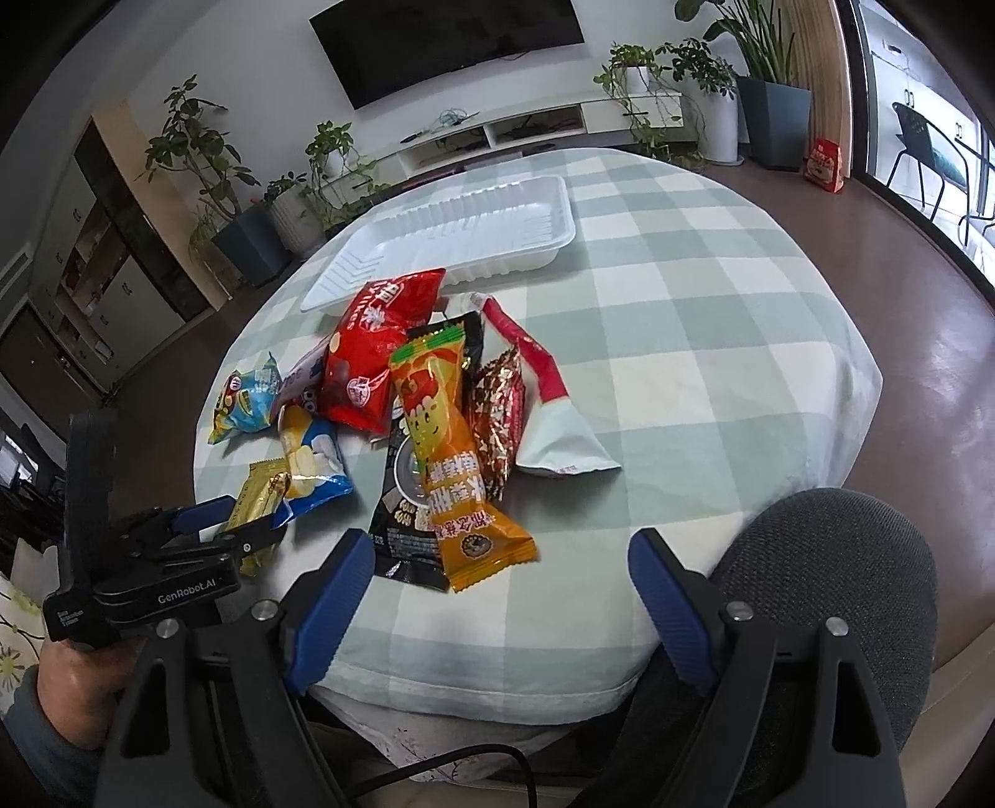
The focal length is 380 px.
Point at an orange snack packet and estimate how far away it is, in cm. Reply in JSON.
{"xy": [482, 542], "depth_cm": 16.0}
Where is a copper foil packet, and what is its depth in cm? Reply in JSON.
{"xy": [499, 391], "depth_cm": 17.4}
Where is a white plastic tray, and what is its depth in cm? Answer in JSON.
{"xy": [516, 225], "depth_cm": 37.3}
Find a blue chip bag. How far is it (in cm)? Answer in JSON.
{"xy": [319, 478], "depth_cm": 20.8}
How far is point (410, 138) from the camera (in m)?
1.690
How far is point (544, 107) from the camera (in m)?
1.447
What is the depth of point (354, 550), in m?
0.097
